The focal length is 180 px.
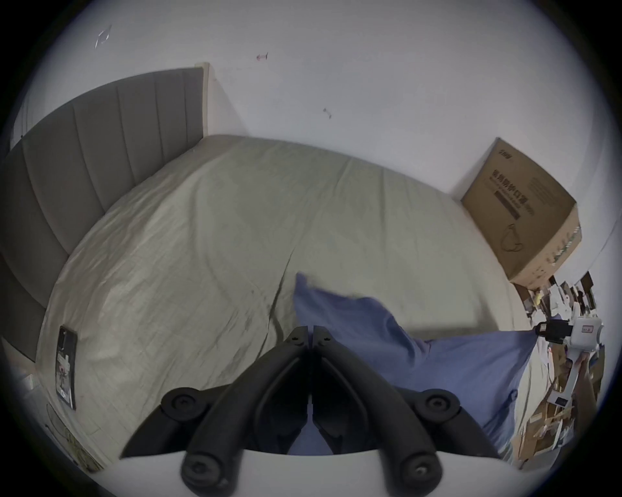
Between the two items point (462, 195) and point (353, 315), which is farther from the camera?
point (462, 195)

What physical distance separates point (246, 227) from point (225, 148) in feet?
1.578

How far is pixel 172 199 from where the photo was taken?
360mm

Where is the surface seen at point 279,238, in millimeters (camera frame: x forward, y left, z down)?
(350, 61, -21)

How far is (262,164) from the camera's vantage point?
0.545 metres

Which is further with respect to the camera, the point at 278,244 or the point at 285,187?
the point at 285,187

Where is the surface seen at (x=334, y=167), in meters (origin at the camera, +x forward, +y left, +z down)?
(0.637, -0.087, -0.306)

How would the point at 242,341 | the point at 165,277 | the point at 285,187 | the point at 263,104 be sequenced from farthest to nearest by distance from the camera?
the point at 263,104
the point at 285,187
the point at 165,277
the point at 242,341

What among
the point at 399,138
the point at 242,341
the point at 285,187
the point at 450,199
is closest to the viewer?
the point at 242,341

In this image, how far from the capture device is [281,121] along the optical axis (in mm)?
709

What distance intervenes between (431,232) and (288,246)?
45.1 cm

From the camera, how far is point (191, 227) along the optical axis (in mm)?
319

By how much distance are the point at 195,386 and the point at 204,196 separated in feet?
1.300

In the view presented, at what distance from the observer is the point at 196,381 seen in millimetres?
164

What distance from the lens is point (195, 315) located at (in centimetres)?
22.1

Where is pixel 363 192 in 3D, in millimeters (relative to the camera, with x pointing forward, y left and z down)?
(548, -164, -179)

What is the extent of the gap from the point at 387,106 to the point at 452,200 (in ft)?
2.010

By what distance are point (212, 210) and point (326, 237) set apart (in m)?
0.255

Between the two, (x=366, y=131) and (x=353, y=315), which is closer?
(x=353, y=315)

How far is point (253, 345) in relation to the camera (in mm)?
218

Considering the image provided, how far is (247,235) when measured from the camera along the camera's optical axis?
1.109ft

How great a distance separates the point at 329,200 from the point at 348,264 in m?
0.205

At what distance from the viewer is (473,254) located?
0.499m
